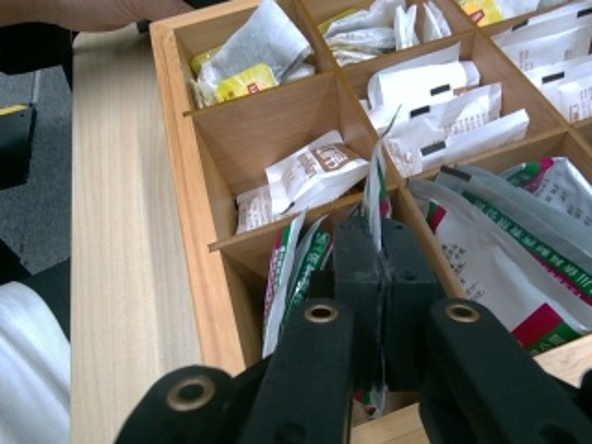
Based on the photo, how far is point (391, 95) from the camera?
18.3 centimetres

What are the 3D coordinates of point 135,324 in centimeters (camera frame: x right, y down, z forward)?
(-8.1, 5.3, 21.3)

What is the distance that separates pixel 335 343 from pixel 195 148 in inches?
4.86

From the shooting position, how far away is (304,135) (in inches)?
8.14

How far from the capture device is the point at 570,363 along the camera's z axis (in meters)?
0.104

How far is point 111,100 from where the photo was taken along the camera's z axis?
0.311 metres

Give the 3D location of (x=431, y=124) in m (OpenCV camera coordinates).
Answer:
(0.058, -0.042, 0.168)

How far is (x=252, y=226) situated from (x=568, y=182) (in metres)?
0.126

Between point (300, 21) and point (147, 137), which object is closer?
point (300, 21)

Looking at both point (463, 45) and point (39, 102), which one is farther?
point (39, 102)

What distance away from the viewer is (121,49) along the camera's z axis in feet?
1.130

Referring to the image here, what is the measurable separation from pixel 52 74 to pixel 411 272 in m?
1.646

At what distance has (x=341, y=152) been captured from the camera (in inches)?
7.11

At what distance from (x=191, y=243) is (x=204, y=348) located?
38 millimetres

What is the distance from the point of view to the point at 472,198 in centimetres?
13.4

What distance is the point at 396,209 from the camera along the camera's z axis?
0.480ft

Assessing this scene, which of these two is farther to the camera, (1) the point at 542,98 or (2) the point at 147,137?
(2) the point at 147,137

